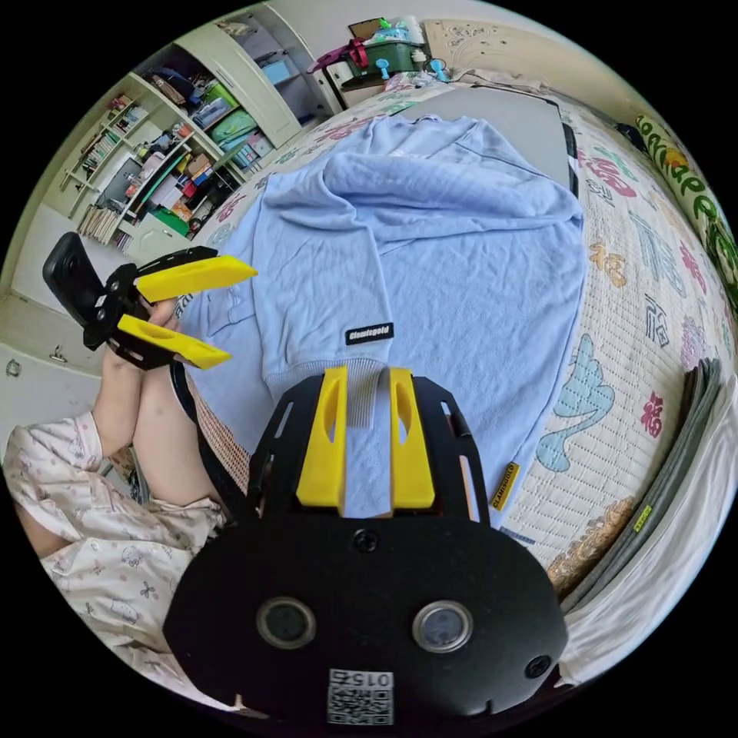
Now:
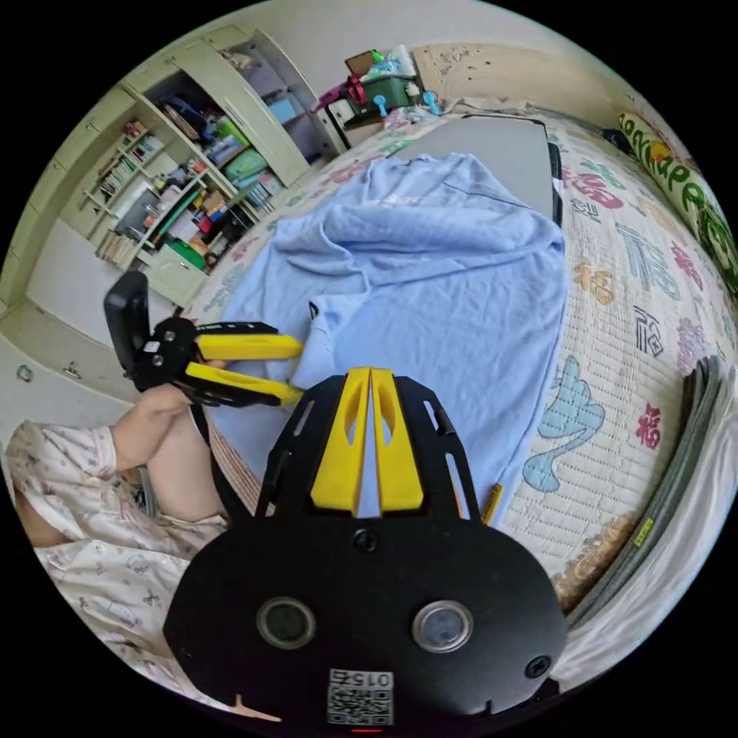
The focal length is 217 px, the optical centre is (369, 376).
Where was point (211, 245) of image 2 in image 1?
[195, 210]
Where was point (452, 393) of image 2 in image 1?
[469, 364]
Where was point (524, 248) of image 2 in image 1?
[545, 217]
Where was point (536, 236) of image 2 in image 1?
[556, 207]
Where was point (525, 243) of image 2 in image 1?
[545, 212]
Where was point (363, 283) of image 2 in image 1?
[368, 239]
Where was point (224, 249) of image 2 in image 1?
[208, 213]
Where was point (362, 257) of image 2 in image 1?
[366, 212]
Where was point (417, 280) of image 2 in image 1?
[429, 239]
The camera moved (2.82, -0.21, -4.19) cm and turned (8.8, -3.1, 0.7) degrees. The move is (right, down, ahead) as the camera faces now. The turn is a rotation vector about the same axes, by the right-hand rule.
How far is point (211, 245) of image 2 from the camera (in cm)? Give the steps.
Same point in image 1: (195, 210)
Lens distortion: too large to triangulate
Estimated depth ≈ 286.8 cm
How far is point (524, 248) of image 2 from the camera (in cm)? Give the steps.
Same point in image 1: (545, 217)
Lens distortion: too large to triangulate
Estimated depth ≈ 32.3 cm
